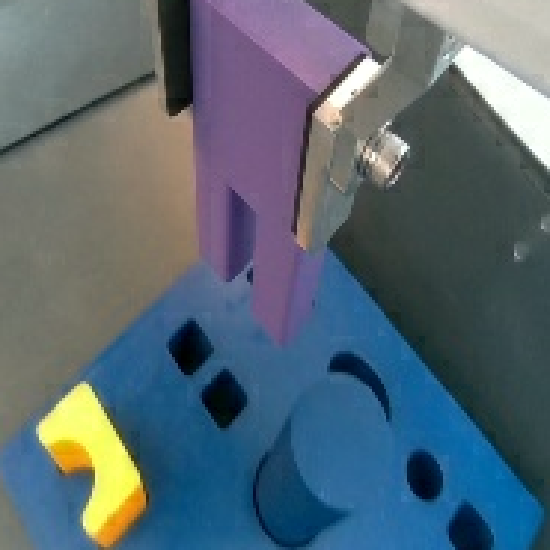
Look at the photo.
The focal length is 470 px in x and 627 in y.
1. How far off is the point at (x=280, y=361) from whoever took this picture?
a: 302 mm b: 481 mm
a: 302 mm
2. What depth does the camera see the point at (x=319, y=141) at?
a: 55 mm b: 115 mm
b: 115 mm
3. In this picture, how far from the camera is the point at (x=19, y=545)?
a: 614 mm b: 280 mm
b: 280 mm
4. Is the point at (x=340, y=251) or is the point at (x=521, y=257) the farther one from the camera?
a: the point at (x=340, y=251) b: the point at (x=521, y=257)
a: the point at (x=340, y=251)
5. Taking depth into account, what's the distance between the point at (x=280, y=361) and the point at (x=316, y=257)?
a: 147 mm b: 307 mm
a: 147 mm
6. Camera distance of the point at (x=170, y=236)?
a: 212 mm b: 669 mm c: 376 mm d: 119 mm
c: 376 mm
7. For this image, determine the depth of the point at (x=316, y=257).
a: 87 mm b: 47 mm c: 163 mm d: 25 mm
c: 163 mm
